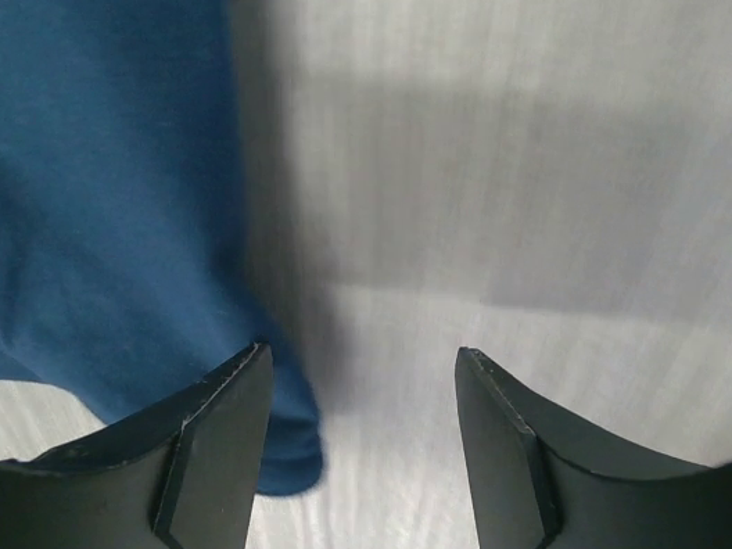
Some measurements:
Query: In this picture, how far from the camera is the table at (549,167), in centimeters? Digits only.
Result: 14
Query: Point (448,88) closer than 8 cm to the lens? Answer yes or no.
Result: No
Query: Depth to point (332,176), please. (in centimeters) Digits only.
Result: 15
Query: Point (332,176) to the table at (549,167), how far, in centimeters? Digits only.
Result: 6
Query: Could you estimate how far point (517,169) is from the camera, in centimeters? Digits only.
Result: 14
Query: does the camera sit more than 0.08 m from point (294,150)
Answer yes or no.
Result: Yes
